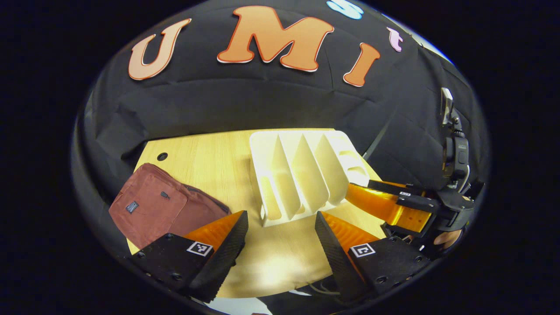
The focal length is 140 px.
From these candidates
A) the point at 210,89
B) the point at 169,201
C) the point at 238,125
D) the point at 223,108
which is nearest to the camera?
the point at 169,201

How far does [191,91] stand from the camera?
1.120 feet

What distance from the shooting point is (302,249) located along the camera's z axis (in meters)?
0.30

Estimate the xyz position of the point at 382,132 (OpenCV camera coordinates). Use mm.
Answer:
(819, -240, 863)

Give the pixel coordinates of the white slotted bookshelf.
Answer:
(302, 175)

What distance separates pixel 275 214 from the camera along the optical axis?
368mm

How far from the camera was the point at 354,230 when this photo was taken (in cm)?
9.1

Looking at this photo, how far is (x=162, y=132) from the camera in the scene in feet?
1.48

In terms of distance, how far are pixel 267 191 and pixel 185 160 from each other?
341 mm

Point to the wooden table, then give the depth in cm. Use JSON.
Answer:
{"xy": [215, 152], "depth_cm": 50.5}

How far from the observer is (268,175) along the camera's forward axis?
47.8cm

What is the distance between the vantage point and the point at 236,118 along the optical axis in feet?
1.79

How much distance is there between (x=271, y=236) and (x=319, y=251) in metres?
0.15

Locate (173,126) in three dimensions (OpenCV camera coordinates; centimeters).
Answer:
(-45.1, -16.0, 44.6)

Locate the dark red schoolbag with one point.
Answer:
(162,208)

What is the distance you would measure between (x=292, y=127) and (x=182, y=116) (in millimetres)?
532

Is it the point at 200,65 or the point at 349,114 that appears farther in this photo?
the point at 349,114

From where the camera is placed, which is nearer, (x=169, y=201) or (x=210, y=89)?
(x=169, y=201)

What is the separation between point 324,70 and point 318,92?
0.12 m

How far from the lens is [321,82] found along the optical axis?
0.46 metres
